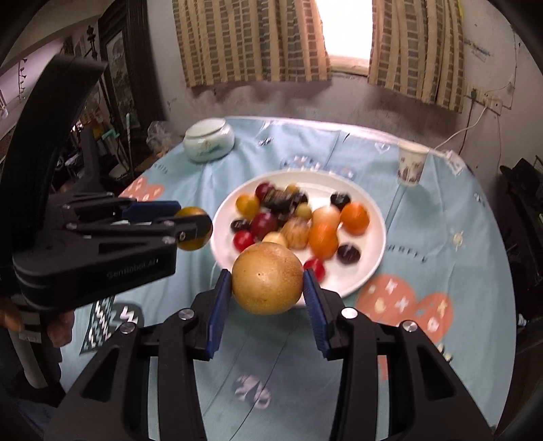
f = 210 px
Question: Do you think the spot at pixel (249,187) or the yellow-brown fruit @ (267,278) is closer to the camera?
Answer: The yellow-brown fruit @ (267,278).

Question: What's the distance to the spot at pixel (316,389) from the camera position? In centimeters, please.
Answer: 16.8 centimeters.

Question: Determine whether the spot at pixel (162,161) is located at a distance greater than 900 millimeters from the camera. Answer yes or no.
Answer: No.

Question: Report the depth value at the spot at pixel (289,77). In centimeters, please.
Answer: 82.6 centimeters.

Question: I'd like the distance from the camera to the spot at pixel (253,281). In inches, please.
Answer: 4.3 inches.

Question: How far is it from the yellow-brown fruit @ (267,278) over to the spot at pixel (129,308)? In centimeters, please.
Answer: 27.1 centimeters.

